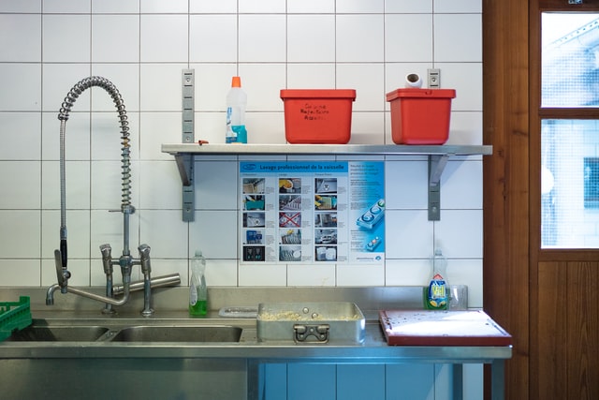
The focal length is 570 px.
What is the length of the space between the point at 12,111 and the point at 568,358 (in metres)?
2.35

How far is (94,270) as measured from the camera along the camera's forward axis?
220cm

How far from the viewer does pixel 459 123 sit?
2.19 meters

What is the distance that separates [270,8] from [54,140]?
979 millimetres

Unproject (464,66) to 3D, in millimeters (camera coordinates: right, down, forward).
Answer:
(641, -519, 2193)

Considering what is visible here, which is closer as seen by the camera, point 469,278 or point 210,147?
point 210,147

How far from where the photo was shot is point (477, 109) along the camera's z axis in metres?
2.19

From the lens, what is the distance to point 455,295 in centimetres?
215

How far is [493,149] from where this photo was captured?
7.23 ft

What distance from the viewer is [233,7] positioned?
2188 mm

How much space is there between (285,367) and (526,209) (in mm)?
1111

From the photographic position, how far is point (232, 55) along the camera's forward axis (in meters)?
2.19

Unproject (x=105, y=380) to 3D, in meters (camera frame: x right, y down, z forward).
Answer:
(-0.59, 0.54, 1.71)

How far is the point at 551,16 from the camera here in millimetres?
2217

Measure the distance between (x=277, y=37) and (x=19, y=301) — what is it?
1396 millimetres

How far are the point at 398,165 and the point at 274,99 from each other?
21.4 inches

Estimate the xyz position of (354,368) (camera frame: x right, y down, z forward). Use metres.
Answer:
(0.21, 0.65, 2.17)

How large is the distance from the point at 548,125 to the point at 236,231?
4.24ft

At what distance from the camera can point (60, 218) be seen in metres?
2.19
